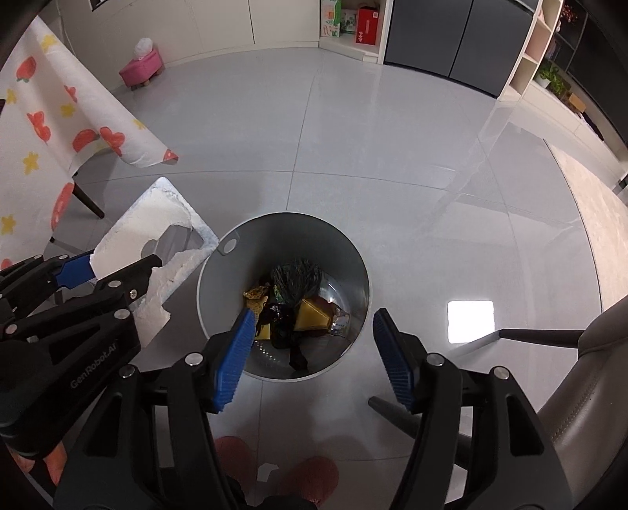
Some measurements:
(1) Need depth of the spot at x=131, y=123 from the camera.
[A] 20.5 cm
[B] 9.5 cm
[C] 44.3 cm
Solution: [A]
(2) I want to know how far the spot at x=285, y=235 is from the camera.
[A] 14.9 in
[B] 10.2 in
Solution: [A]
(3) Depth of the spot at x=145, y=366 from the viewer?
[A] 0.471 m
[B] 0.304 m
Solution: [A]
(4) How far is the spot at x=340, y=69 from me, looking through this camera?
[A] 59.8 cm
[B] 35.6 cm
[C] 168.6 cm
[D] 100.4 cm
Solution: [D]
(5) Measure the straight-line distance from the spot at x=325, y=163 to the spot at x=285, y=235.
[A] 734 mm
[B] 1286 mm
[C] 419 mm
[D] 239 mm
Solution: [C]
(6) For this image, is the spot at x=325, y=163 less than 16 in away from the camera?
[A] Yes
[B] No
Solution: [B]
